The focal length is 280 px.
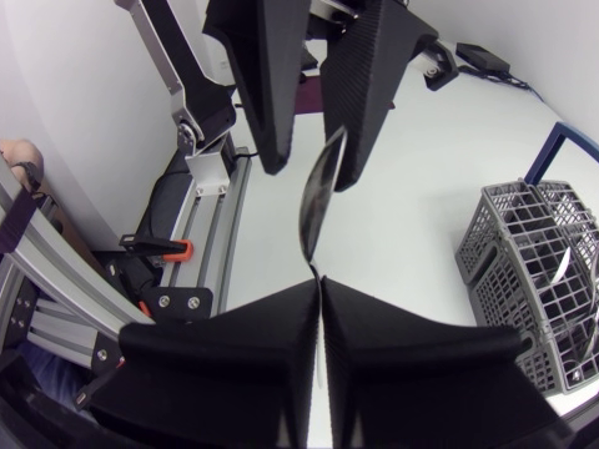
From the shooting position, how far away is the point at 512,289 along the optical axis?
0.198 meters

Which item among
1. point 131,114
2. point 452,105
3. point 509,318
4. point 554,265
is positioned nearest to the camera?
point 554,265

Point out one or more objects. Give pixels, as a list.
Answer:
- slim silver utensil (321, 193)

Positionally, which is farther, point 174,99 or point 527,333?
point 174,99

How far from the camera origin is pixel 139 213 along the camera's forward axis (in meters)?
1.433

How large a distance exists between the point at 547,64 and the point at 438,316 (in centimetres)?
90.7

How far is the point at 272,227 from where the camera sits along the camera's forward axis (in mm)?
404

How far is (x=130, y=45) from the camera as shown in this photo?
1135 millimetres

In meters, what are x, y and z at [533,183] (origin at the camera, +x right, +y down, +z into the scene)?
(0.253, -0.041, 0.229)

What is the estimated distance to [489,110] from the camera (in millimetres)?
568

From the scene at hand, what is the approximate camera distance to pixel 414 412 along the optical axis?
0.030m

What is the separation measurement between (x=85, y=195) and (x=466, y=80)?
1579 millimetres

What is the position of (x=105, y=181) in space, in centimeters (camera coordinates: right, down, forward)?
(-96.0, -19.5, 114.8)

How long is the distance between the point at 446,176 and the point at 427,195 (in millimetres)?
64

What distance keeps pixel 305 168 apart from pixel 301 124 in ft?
0.514

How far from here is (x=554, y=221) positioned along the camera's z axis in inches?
7.80

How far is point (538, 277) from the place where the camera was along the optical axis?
177 mm

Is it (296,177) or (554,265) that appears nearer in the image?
(554,265)
